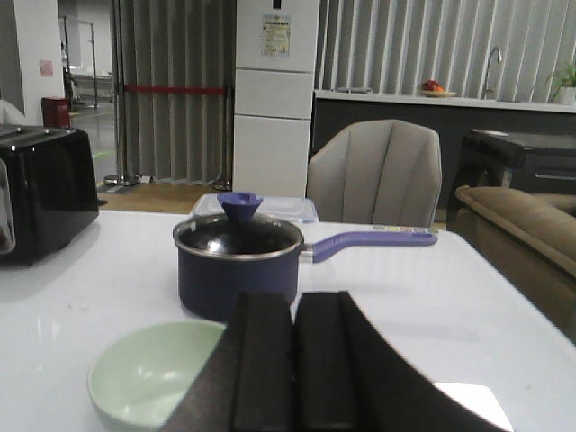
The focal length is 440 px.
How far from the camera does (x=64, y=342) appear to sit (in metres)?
0.494

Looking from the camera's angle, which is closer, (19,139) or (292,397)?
(292,397)

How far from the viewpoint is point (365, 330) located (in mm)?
95

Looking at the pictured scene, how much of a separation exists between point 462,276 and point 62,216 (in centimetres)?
65.3

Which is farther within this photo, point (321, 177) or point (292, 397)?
point (321, 177)

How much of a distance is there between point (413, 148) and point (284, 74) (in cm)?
190.9

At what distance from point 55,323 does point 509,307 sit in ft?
1.963

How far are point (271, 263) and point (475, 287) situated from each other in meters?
0.354

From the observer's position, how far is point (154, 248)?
0.761 metres

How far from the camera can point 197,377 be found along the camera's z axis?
3.17 inches

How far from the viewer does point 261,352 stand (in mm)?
88

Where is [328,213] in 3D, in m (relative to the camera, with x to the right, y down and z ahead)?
(0.165, 0.031, 1.665)

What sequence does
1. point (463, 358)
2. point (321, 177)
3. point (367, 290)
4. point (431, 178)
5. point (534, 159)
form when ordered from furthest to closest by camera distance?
point (534, 159) → point (321, 177) → point (431, 178) → point (367, 290) → point (463, 358)

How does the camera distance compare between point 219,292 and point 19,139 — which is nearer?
point 219,292

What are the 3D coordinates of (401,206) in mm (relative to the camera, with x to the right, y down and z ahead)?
(420, 3, 1596)

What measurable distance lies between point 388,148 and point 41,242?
1.245 metres

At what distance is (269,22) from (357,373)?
11.001 ft

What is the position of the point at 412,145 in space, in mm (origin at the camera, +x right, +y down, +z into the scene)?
(451, -213, 1572)

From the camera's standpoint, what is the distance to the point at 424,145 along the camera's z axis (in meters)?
1.546

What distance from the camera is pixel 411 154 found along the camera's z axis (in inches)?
61.76

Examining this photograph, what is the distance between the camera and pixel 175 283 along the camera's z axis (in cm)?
64.5

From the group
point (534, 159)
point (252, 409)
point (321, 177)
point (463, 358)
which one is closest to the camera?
point (252, 409)

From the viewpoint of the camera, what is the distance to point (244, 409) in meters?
0.074
